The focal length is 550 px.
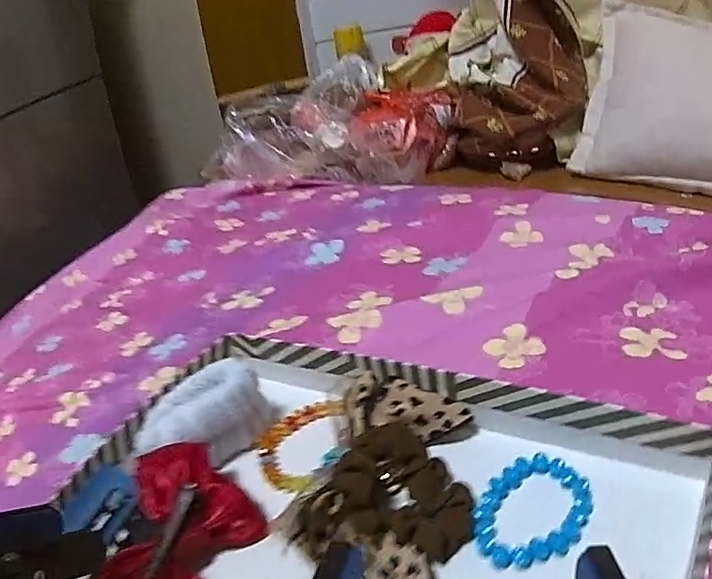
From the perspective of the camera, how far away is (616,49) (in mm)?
810

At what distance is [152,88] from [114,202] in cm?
45.1

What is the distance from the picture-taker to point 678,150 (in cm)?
68.4

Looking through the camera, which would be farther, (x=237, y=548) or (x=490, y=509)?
(x=237, y=548)

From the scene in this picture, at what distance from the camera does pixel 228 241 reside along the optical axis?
707 mm

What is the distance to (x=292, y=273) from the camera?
565mm

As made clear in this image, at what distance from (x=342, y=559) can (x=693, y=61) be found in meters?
0.911

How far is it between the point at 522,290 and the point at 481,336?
0.196 ft

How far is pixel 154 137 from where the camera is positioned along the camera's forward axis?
67.96 inches

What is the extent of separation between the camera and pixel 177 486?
265 millimetres

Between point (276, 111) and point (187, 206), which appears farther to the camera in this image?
point (276, 111)

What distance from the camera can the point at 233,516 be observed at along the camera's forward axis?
0.262 metres

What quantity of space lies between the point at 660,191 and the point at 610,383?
20.30 inches

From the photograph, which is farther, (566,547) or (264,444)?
(264,444)

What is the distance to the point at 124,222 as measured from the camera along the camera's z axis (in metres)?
1.492

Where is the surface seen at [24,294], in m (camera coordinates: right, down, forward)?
(-0.850, -0.037, 1.228)

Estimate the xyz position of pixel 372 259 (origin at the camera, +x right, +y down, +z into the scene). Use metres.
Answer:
(0.016, -0.030, 0.552)

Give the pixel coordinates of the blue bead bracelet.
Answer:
[534,512]
